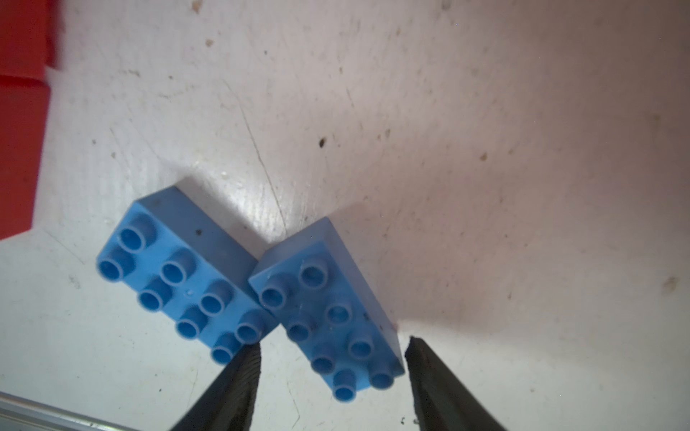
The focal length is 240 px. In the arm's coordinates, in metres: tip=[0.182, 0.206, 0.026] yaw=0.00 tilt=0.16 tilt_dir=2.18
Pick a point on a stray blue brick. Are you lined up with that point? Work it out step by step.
Stray blue brick: pixel (169, 252)
Spot straight below the gripper: (332, 351)
Error right in the picture ≈ -0.056 m
Error up in the picture ≈ 0.040 m
Picture right, in the arm's axes = (cos(yaw), sin(yaw)) = (cos(0.00), sin(0.00)) = (1.000, 0.000)
Picture up, in the arm's axes = (-sin(yaw), cos(yaw)) = (0.000, 1.000)
Move = error right × picture right + error up × picture up = -0.056 × (1.000, 0.000) + 0.040 × (0.000, 1.000) = (-0.056, 0.040) m
Target = tip + move = (0.182, 0.206) + (-0.056, 0.040) = (0.126, 0.246) m
Length of the move = √((-0.056)² + 0.040²) = 0.069 m
Lined up (within 0.02 m)? 0.069 ≥ 0.02, so no
